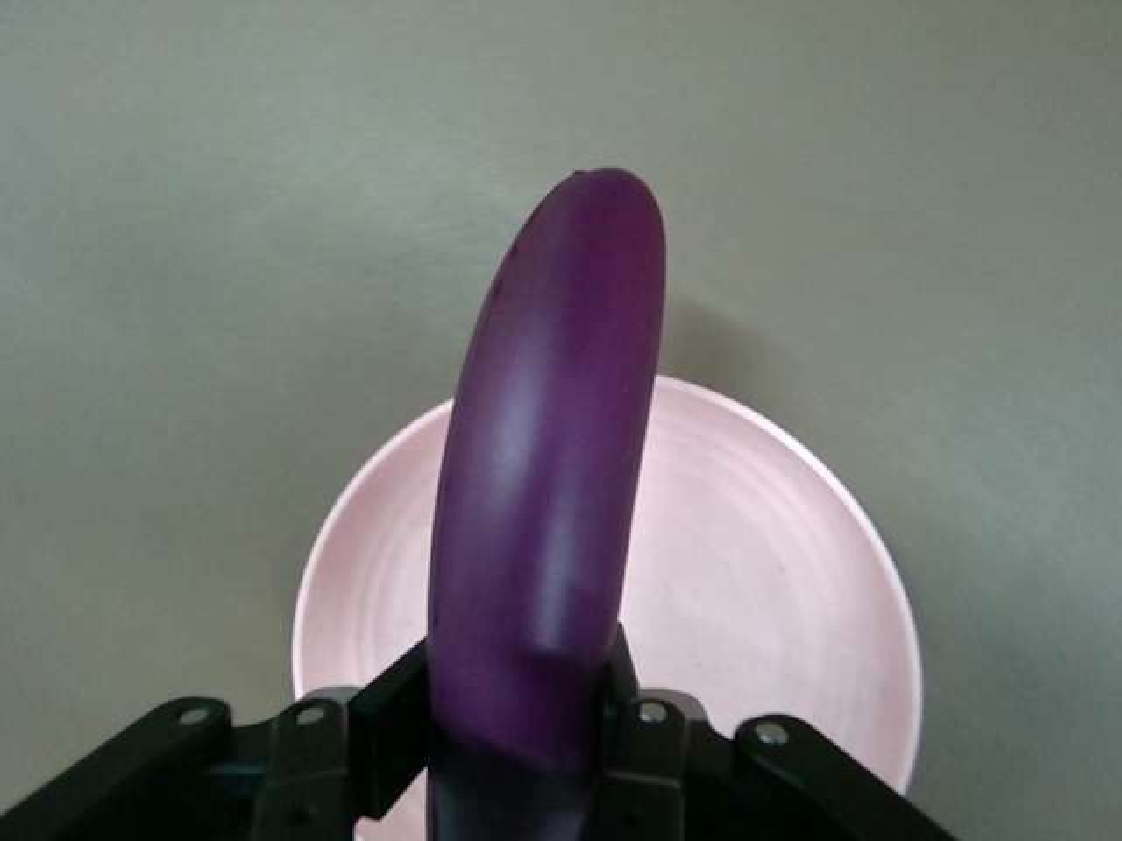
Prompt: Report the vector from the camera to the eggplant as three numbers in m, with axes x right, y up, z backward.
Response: [-0.003, 0.000, -0.112]

